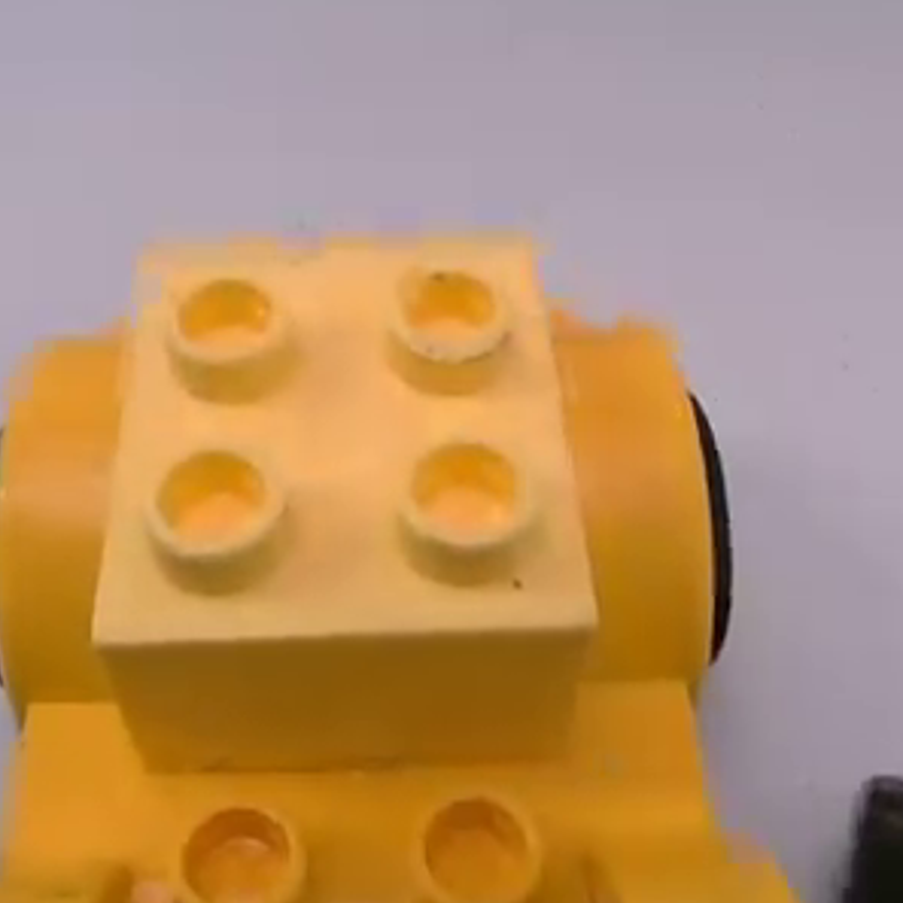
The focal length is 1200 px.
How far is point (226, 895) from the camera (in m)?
0.077
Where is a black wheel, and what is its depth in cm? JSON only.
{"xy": [722, 612], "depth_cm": 9.6}
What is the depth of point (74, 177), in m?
0.165
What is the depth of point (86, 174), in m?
0.165
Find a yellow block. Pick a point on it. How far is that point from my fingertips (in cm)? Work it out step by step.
Where the fingertips would meet: pixel (386, 852), depth: about 9.5 cm
Yellow block: pixel (345, 576), depth: about 7.4 cm
Ahead = object depth - fingertip depth = 7.4 - 9.5 = -2.1 cm
Right of the fingertips: about -0.3 cm
Down from the fingertips: about -2.5 cm
Straight-line distance = sqrt(ahead^2 + right^2 + down^2) = sqrt((-2.1)^2 + (-0.3)^2 + (-2.5)^2) = 3.3 cm
